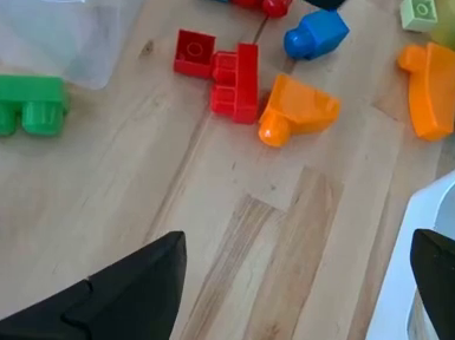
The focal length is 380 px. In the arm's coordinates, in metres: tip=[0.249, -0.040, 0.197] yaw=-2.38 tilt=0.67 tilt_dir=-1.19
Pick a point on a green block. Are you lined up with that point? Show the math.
Green block: at (13, 102)
Where the gripper would land if lowered vertically: (207, 268)
Offset right in the picture ≈ -0.146 m
Offset up in the picture ≈ 0.115 m
Picture right, in the arm's axes = (cos(yaw), sin(yaw)) = (cos(-2.38), sin(-2.38)) = (-0.724, -0.690)
Picture up, in the arm's axes = (-sin(yaw), cos(yaw)) = (0.690, -0.724)
Move = offset right × picture right + offset up × picture up = -0.146 × (-0.724, -0.690) + 0.115 × (0.690, -0.724) = (0.185, 0.017) m
Goal = tip + move = (0.249, -0.040) + (0.185, 0.017) = (0.434, -0.023) m
Distance to move = √(0.185² + 0.017²) = 0.186 m
Lined up (within 0.02 m)? 0.186 ≥ 0.02, so no
